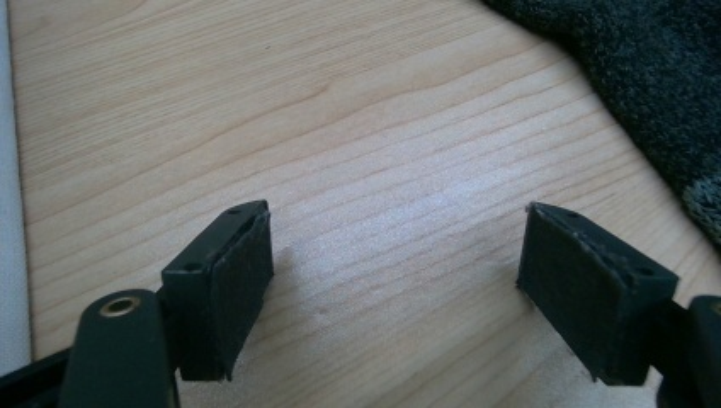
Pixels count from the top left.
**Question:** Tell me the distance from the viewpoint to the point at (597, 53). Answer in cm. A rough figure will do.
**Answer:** about 19 centimetres

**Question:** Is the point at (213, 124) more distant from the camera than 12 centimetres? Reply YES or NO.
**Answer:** YES

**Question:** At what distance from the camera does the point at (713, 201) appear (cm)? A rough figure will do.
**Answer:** about 15 centimetres

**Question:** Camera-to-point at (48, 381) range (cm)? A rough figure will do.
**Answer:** about 6 centimetres

